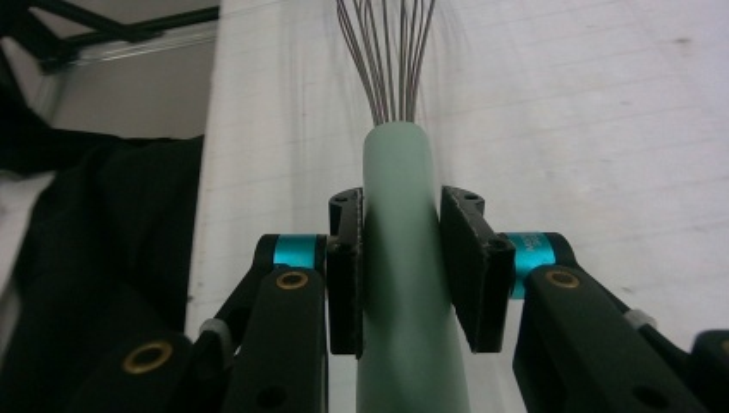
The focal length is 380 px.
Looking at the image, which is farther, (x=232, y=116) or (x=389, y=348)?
(x=232, y=116)

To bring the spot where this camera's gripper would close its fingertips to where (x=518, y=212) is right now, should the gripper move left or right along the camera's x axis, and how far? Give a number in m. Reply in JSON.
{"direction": "right", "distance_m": 0.058}

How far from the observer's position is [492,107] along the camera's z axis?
0.621 feet

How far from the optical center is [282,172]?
0.628 ft

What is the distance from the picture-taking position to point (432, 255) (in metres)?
0.082

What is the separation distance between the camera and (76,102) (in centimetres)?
147.1

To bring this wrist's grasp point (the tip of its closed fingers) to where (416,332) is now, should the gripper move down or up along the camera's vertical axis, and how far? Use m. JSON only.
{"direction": "down", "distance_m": 0.018}

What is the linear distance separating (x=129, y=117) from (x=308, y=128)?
1454 mm

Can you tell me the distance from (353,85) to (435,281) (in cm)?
15.8

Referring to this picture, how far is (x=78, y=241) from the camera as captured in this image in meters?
0.294

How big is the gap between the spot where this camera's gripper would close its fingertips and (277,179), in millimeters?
96

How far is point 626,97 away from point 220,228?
207 mm

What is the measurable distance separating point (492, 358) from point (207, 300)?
122 millimetres

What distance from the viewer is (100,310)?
26.6 centimetres

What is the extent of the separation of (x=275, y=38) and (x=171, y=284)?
195mm

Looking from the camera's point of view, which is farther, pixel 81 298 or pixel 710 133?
pixel 81 298

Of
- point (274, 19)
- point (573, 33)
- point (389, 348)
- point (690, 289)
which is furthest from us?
point (274, 19)

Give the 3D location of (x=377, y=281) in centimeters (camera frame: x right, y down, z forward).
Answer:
(0.3, 1.6, 7.8)

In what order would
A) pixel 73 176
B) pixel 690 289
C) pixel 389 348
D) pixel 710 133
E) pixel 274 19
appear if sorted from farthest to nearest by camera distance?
pixel 73 176, pixel 274 19, pixel 710 133, pixel 690 289, pixel 389 348

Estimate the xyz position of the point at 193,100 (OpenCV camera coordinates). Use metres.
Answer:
(-0.613, -0.378, 1.338)

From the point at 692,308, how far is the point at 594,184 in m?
0.057

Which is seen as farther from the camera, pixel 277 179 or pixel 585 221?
pixel 277 179

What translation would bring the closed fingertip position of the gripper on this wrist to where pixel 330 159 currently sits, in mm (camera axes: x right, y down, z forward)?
(-26, -30, 78)

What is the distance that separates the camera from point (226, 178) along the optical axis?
0.196m

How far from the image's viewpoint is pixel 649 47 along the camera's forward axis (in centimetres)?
19.1

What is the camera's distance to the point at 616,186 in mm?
161

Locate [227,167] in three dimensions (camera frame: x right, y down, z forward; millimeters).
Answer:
(-72, -20, 199)
